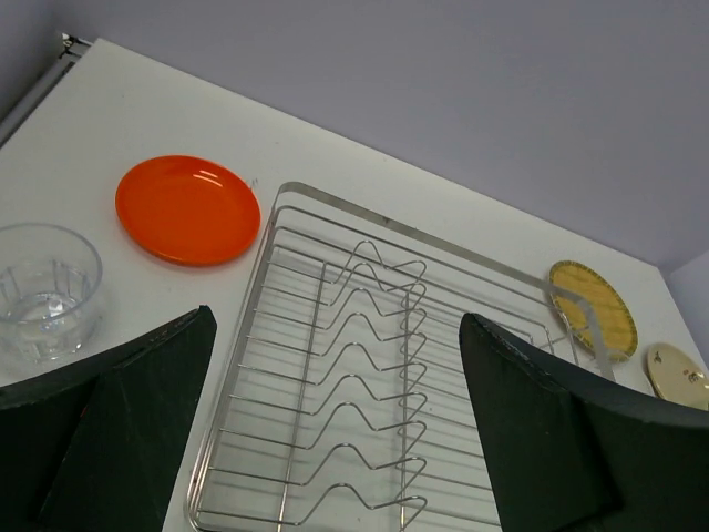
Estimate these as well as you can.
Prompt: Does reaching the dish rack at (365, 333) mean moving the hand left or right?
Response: right

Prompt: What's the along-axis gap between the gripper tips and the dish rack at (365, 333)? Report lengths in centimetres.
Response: around 18.1 cm

